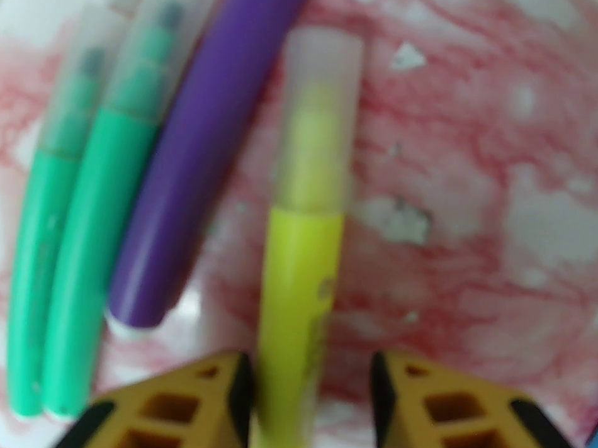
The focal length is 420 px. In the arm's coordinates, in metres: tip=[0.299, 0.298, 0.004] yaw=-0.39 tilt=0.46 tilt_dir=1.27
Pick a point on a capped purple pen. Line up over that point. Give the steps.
Capped purple pen: at (212, 164)
Where the gripper would land: (321, 375)
Offset right in the image: about -0.021 m
Offset up in the image: about 0.050 m
Image right, in the arm's axes = (cos(yaw), sin(yaw)) = (cos(-0.39), sin(-0.39)) = (0.925, -0.380)
Image up, in the arm's axes = (-sin(yaw), cos(yaw)) = (0.380, 0.925)
Move = offset right * image right + offset up * image up = -0.021 * (0.925, -0.380) + 0.050 * (0.380, 0.925) = (0.000, 0.054) m
New position = tip + move = (0.299, 0.298) + (0.000, 0.054) = (0.299, 0.352) m
Length of the move = sqrt(0.000^2 + 0.054^2) = 0.054 m
Lined up before moving (within 0.02 m)? 0.054 >= 0.02, so no
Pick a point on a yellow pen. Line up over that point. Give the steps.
Yellow pen: at (301, 266)
Where the gripper would land: (321, 375)
Offset right in the image: about -0.004 m
Offset up in the image: about 0.030 m
Image right, in the arm's axes = (cos(yaw), sin(yaw)) = (cos(-0.39), sin(-0.39)) = (0.925, -0.380)
Image up, in the arm's axes = (-sin(yaw), cos(yaw)) = (0.380, 0.925)
Move = offset right * image right + offset up * image up = -0.004 * (0.925, -0.380) + 0.030 * (0.380, 0.925) = (0.008, 0.029) m
New position = tip + move = (0.299, 0.298) + (0.008, 0.029) = (0.307, 0.327) m
Length of the move = sqrt(0.008^2 + 0.029^2) = 0.030 m
Lined up before moving (within 0.02 m)? 0.030 >= 0.02, so no
